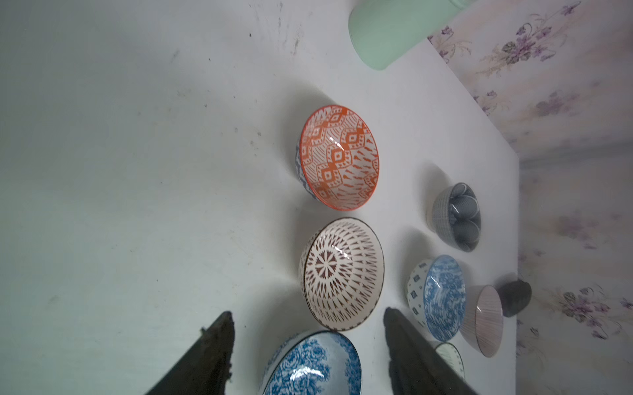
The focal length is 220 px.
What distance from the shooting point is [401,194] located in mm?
396

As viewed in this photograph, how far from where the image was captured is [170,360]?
0.203 metres

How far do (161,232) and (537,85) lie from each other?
0.846m

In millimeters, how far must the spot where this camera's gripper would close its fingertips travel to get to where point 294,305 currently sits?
192

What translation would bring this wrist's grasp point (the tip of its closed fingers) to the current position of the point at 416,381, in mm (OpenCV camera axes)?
(33, 5, -25)

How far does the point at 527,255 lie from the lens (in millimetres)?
713

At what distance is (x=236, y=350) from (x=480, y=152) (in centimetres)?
68.0

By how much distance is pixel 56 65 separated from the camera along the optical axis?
7.17 inches

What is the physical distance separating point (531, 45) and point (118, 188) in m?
0.780

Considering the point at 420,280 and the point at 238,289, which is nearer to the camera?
the point at 238,289

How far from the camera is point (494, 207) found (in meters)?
0.602

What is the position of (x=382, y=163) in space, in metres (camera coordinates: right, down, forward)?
(0.120, -0.050, 0.379)

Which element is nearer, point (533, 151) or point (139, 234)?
point (139, 234)

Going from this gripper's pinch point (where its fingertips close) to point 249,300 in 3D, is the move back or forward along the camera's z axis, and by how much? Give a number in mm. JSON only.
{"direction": "forward", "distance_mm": 149}

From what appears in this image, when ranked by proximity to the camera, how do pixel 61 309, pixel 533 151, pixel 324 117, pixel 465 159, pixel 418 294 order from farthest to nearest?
1. pixel 533 151
2. pixel 465 159
3. pixel 418 294
4. pixel 324 117
5. pixel 61 309

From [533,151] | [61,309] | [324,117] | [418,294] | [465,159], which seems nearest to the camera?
[61,309]

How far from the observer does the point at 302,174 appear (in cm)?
23.6

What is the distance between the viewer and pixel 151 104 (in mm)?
214

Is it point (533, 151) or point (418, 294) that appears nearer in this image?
point (418, 294)

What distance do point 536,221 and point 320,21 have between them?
2.881ft

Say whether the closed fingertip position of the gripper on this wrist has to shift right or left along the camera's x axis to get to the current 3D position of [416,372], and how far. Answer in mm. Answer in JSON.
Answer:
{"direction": "right", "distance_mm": 32}

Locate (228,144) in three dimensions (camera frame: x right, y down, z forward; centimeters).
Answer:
(-9.4, -5.3, 24.8)

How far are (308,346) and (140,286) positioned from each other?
184 mm

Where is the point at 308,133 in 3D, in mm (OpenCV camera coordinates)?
(-6, -70, 272)

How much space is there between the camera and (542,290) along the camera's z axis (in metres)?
0.661

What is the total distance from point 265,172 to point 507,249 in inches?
28.13

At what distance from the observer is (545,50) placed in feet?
1.608
